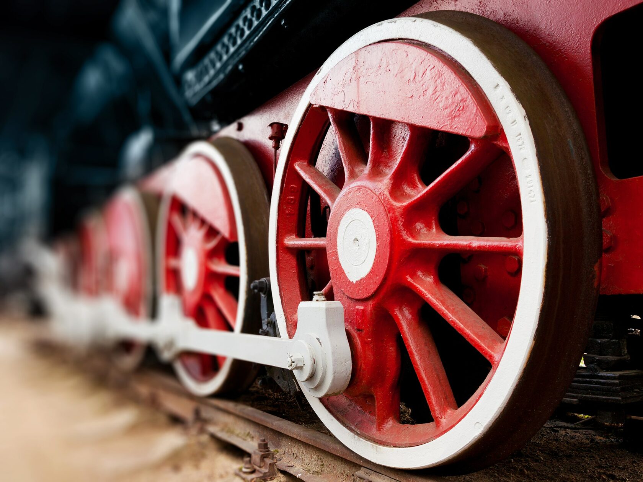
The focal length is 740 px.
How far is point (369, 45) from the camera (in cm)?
248.1
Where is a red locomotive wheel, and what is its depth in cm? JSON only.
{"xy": [439, 237], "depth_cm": 231.9}
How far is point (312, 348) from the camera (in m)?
2.515
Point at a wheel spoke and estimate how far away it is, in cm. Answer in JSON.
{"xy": [425, 360], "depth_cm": 237.5}
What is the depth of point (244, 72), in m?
3.406
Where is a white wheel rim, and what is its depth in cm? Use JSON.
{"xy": [529, 258], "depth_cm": 200.0}
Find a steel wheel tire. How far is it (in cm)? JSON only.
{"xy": [542, 236], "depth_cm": 196.9}
